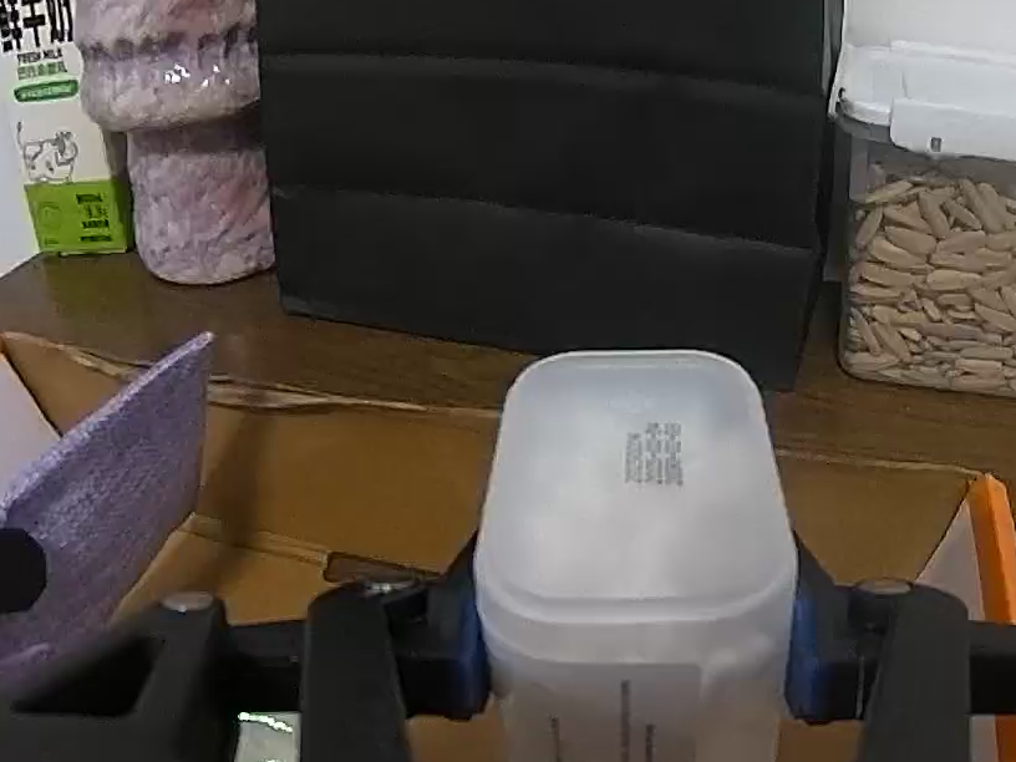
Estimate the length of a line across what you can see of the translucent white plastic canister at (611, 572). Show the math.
Actual size ≈ 3.6 cm
Edges: (475, 572), (796, 572)
Size in the image = 796 - 475 = 321 px
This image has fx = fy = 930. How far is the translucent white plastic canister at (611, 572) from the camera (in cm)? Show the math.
Depth = focal length × actual size / size in the image = 930 × 3.6 / 321 = 10.4 cm
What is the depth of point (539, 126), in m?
0.37
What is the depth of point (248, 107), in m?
0.43
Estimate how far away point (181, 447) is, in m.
0.24
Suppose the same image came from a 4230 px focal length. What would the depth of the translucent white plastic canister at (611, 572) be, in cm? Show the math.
Depth = focal length × actual size / size in the image = 4230 × 3.6 / 321 = 47.4 cm
